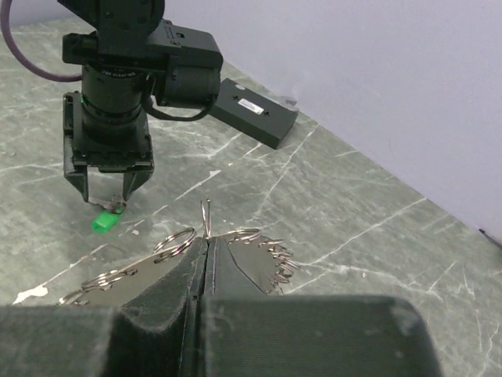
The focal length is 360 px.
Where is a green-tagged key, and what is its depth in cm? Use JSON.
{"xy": [109, 216], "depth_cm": 45.6}
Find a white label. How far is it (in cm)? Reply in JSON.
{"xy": [249, 104], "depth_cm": 66.8}
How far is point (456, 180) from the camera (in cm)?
62.0
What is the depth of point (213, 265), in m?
0.108
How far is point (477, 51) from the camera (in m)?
0.522
